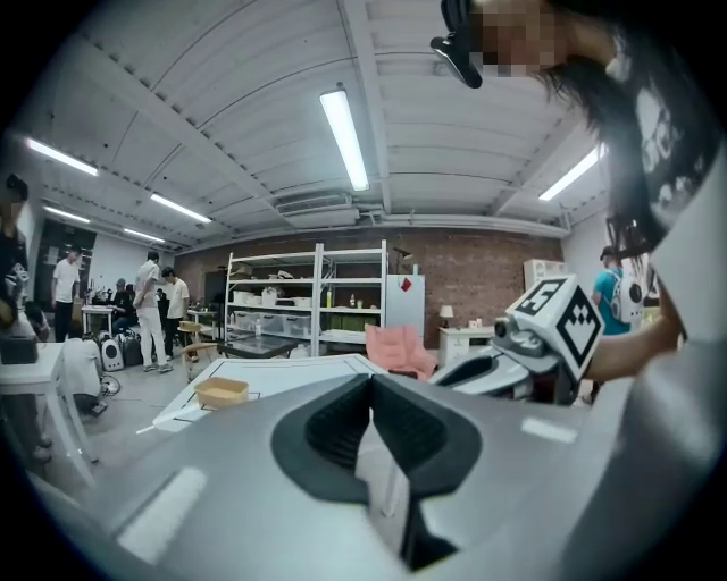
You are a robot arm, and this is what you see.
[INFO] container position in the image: column 220, row 393
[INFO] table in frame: Yes.
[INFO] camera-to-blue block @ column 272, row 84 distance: Not found.
